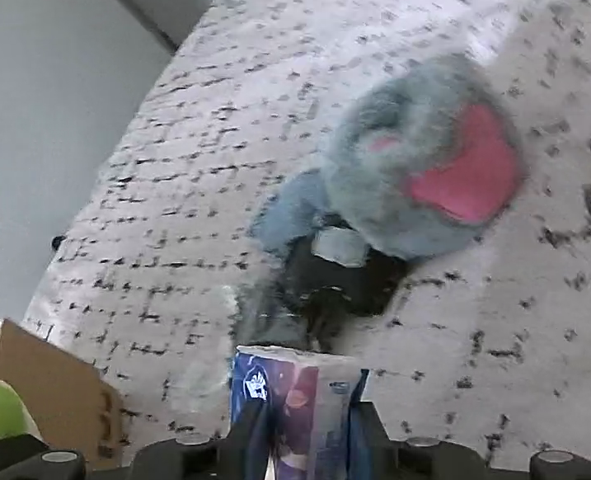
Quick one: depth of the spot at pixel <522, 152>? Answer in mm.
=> 253 millimeters.
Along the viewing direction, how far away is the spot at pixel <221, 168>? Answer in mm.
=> 462 millimeters.
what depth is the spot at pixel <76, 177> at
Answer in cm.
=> 150.1 centimeters.
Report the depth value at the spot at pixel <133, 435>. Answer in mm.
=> 351 millimeters.
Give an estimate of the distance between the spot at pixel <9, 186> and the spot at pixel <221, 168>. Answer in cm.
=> 111.0 centimeters.
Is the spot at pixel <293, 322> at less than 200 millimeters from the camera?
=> No.
